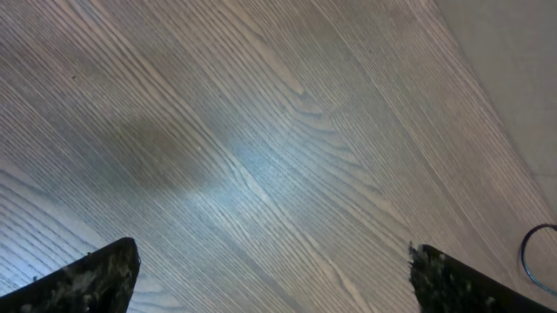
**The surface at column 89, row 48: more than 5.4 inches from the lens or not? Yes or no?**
Yes

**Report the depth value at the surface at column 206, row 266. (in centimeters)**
Around 33.4 centimeters.

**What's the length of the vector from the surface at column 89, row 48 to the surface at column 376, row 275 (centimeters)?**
Around 45.9 centimeters.

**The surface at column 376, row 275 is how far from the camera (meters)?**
Somewhere near 0.414 meters.

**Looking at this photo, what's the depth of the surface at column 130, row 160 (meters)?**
Maybe 0.302 meters.

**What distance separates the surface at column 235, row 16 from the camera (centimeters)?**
It's 33.0 centimeters away.

